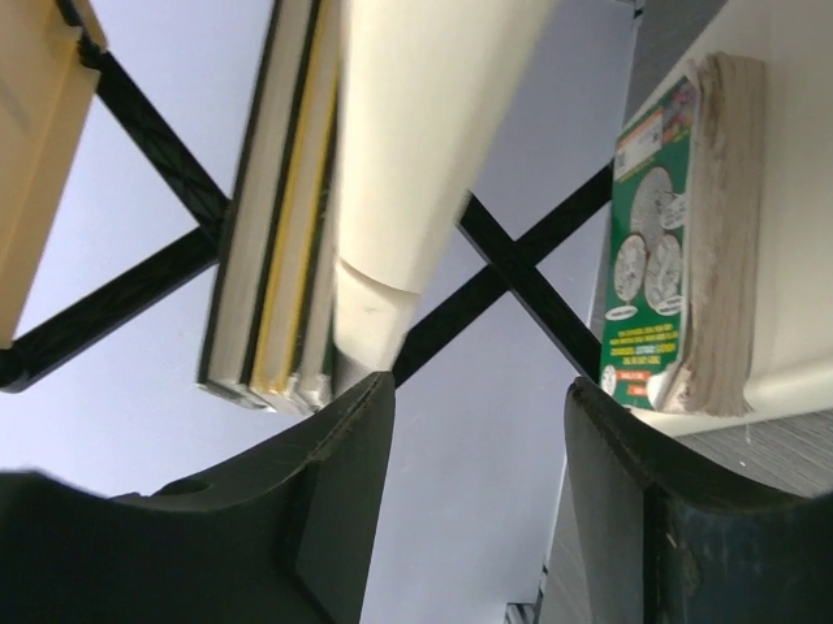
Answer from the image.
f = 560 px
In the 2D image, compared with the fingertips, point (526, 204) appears higher.
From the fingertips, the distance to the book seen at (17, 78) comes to 35 centimeters.
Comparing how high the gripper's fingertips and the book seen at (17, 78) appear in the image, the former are lower.
